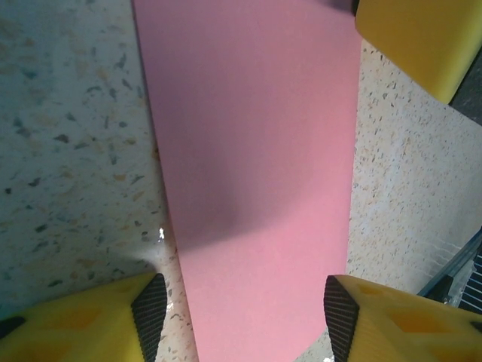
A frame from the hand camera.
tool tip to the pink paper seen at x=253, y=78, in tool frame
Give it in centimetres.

0.2 right, 5.9 up and 2.9 forward

